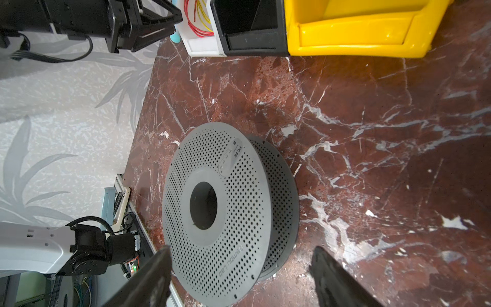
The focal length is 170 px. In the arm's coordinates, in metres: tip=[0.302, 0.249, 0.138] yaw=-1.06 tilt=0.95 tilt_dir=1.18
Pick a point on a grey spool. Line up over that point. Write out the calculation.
Grey spool: pixel (228, 212)
Spot straight below the gripper: (314, 223)
Error right in the picture ~ -0.067 m
Error up in the picture ~ 0.013 m
Picture right, in the arm's axes = (cos(yaw), sin(yaw)) = (cos(-1.06), sin(-1.06)) = (0.489, -0.872)
Picture up, in the arm's axes = (-sin(yaw), cos(yaw)) = (0.872, 0.489)
Move = error right * picture right + error up * picture up = -0.067 * (0.489, -0.872) + 0.013 * (0.872, 0.489) = (-0.021, 0.065) m
Goal = tip + move = (0.302, 0.249) + (-0.021, 0.065) = (0.281, 0.314) m
Distance to move = sqrt((-0.021)**2 + 0.065**2) = 0.068 m
Lined up to begin with (within 0.02 m)? 0.068 >= 0.02, so no
